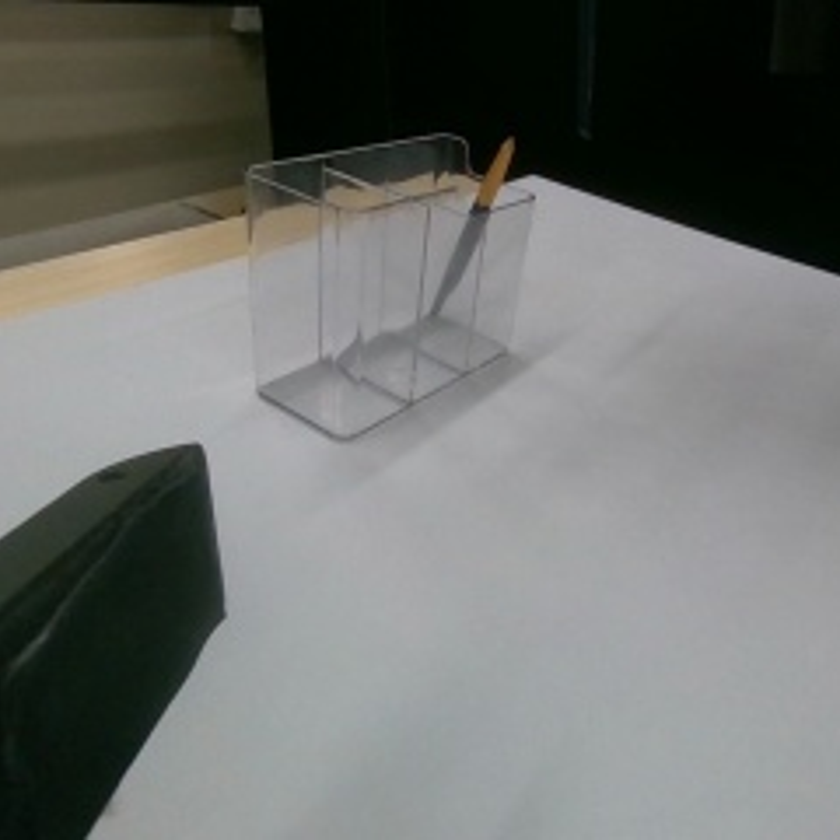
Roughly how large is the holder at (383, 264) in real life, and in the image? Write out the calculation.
Physical size: about 12.5 cm
Edges: (388, 146), (396, 412)
Size in pixels = sqrt((396 - 388)^2 + (412 - 146)^2) = 266 px
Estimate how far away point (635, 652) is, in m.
0.250
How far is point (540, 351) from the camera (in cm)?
41.7
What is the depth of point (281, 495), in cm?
29.0
